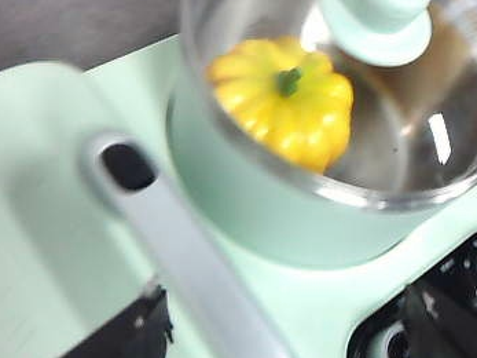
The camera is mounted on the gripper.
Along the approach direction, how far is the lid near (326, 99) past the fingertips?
About 19.5 centimeters.
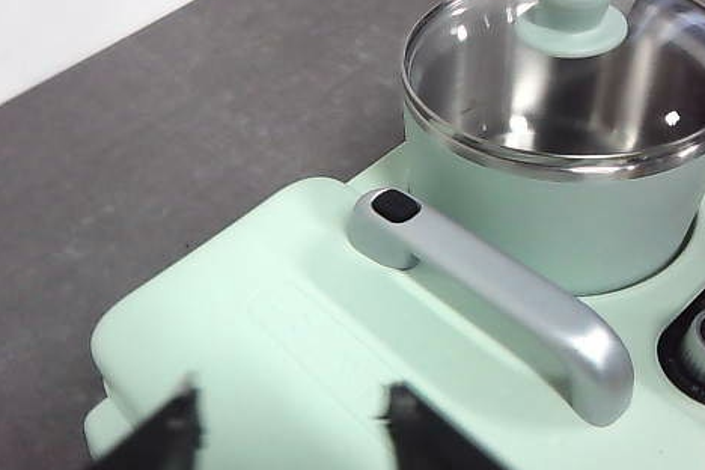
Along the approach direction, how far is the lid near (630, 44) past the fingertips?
About 24.6 centimeters.
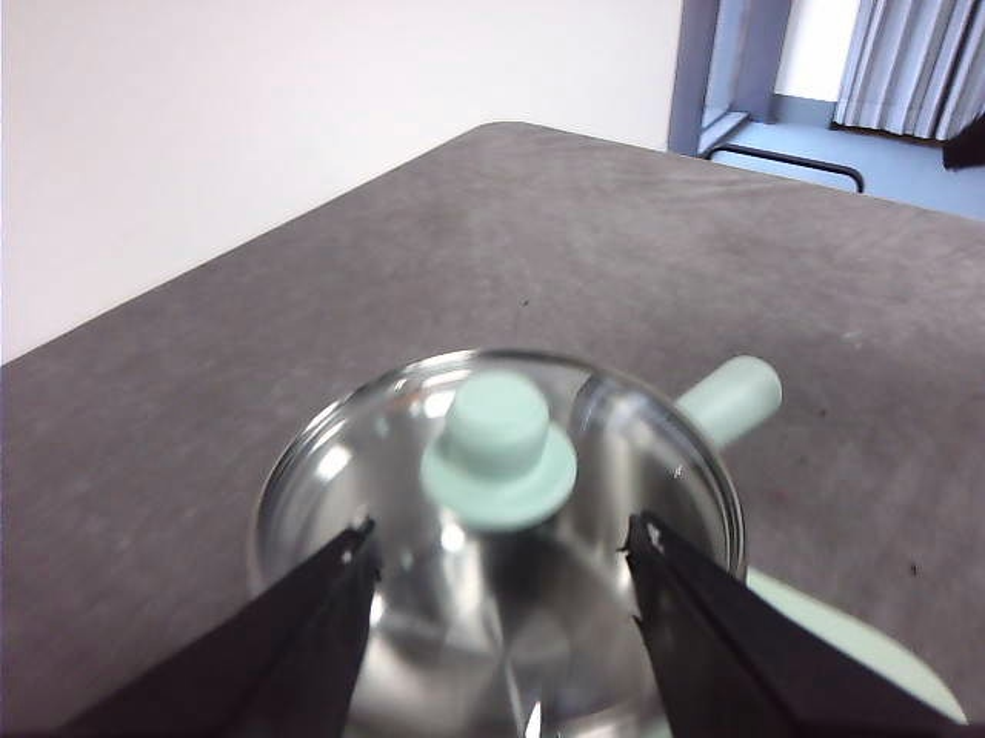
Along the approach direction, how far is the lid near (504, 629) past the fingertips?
About 9.8 centimeters.
